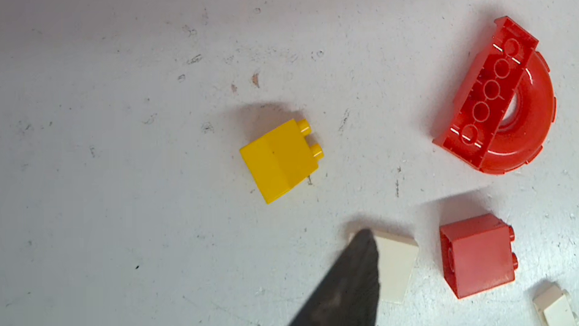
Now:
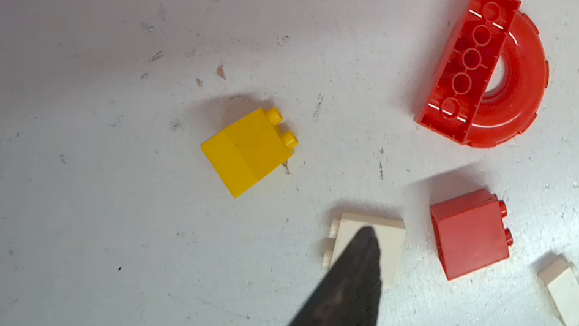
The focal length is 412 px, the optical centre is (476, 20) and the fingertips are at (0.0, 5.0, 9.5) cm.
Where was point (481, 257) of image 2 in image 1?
[489, 279]
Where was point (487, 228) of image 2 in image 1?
[497, 250]
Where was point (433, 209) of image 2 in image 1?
[444, 230]
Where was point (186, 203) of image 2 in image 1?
[209, 205]
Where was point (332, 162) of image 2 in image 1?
[353, 177]
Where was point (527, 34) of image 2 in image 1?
[540, 70]
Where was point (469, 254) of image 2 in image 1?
[478, 275]
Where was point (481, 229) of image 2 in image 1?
[491, 251]
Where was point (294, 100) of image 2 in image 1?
[322, 113]
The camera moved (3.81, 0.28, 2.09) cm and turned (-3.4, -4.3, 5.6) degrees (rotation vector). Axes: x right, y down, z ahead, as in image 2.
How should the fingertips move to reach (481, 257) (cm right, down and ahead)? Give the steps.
Same point in image 1: (489, 279)
Lens distortion: small
Corrected for the turn = (489, 279) rotated by (3.4, 4.3, -5.6) degrees = (542, 244)
Disparity in x = 542 − 481 = 61 px
Pixels from centre = 542 − 476 = 66 px
Depth = (focal length × move right − pixels from centre × move ahead) / disparity = (412 × 3.81 − 66 × 2.09) / 61 = (1569.72 − 137.94) / 61 = 1431.78 / 61 = 23.5 cm
Right of the camera ≈ 0.3 cm
Down from the camera ≈ 12.7 cm
From the fingertips = (right, down, depth) − fingertips = (0.3, 12.7, 23.5) − (0.0, 5.0, 9.5) = (0.3, 7.7, 14.0) cm
If I closed now, would that point be between the fingertips? no
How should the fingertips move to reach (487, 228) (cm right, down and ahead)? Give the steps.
Same point in image 1: (497, 250)
Lens distortion: small
Corrected for the turn = (497, 250) rotated by (3.4, 4.3, -5.6) degrees = (548, 216)
Disparity in x = 548 − 487 = 61 px
Pixels from centre = 548 − 476 = 72 px
Depth = (focal length × move right − pixels from centre × move ahead) / disparity = (412 × 3.81 − 72 × 2.09) / 61 = (1569.72 − 150.48) / 61 = 1419.24 / 61 = 23.3 cm
Right of the camera ≈ 0.6 cm
Down from the camera ≈ 11.0 cm
From the fingertips = (right, down, depth) − fingertips = (0.6, 11.0, 23.3) − (0.0, 5.0, 9.5) = (0.6, 6.0, 13.8) cm
If I closed now, would that point be between the fingertips? no
